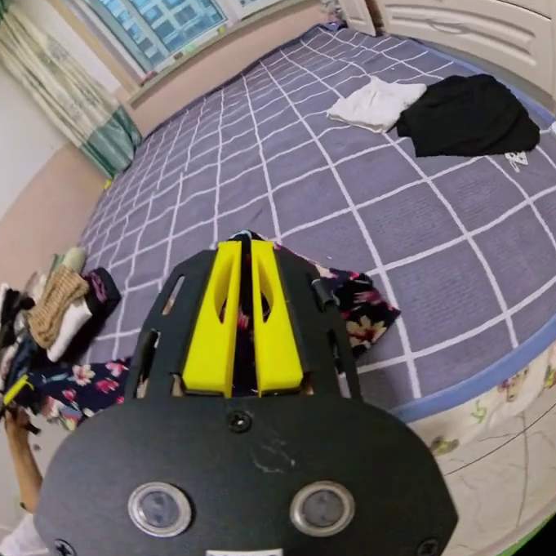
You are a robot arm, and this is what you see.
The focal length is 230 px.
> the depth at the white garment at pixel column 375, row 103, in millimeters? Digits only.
617
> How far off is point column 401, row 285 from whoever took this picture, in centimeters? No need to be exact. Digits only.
42
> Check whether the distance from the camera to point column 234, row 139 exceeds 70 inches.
No.
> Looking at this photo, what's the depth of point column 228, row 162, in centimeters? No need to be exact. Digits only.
88
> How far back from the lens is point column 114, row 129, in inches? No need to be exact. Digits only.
55
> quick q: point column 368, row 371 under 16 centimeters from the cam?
No.
